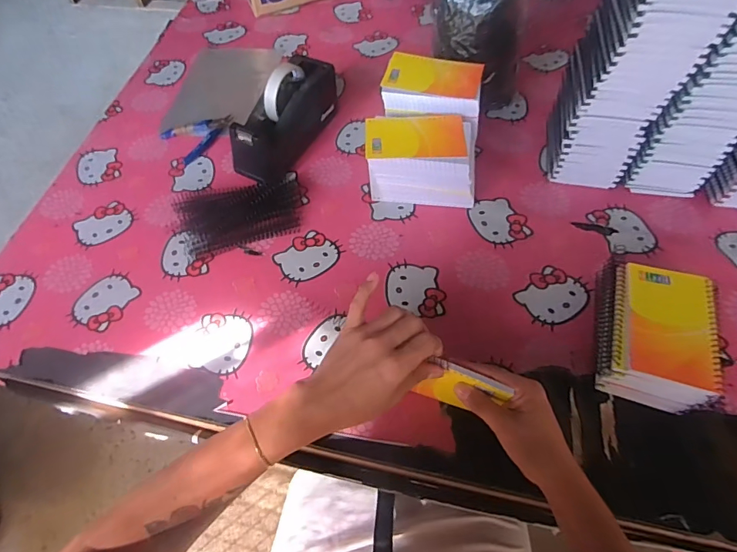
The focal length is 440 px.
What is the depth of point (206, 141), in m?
0.735
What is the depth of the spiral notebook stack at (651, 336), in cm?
47.7
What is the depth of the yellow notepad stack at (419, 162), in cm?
62.1
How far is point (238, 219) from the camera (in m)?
0.638
